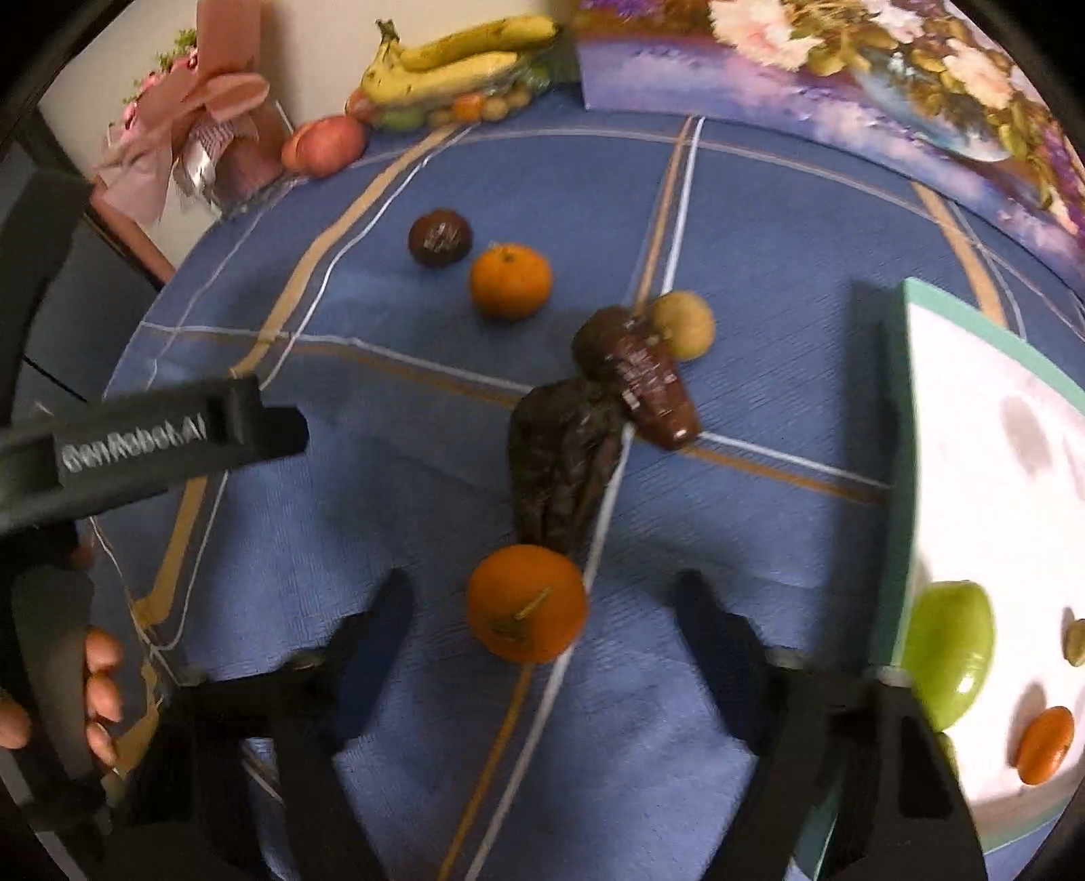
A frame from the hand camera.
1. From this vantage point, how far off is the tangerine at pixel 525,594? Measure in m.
The distance between the lens and the tangerine at pixel 525,594 is 0.105 m.
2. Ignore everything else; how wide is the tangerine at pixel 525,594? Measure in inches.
To fit around the tangerine at pixel 525,594, the fingers should spread 1.3 in.
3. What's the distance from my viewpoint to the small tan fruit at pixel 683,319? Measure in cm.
From the viewpoint of this photo, the small tan fruit at pixel 683,319 is 13.8 cm away.
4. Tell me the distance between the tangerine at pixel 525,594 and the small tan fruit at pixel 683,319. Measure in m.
The distance from the tangerine at pixel 525,594 to the small tan fruit at pixel 683,319 is 0.108 m.
